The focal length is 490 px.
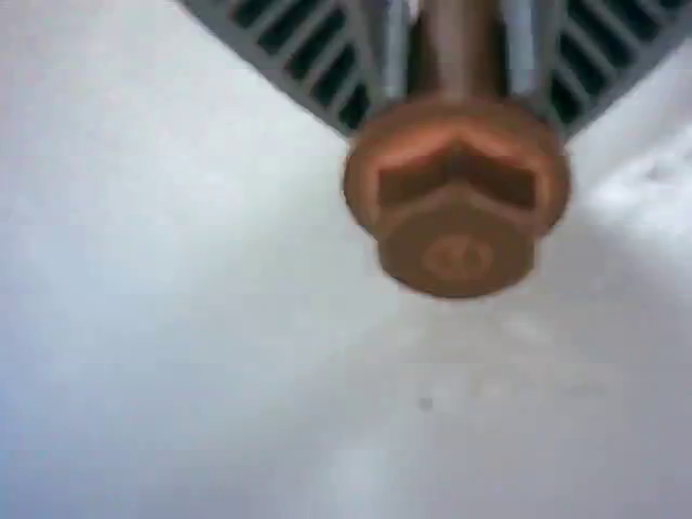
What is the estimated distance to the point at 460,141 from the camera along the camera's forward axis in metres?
0.058

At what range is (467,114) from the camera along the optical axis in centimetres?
5.7

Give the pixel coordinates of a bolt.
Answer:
[456,195]

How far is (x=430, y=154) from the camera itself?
2.31 inches

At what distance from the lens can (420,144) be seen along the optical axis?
0.193ft

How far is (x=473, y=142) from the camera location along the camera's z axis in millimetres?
58

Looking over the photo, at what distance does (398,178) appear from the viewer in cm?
6.0

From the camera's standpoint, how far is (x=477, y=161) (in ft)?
0.190

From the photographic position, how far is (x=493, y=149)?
5.8 cm
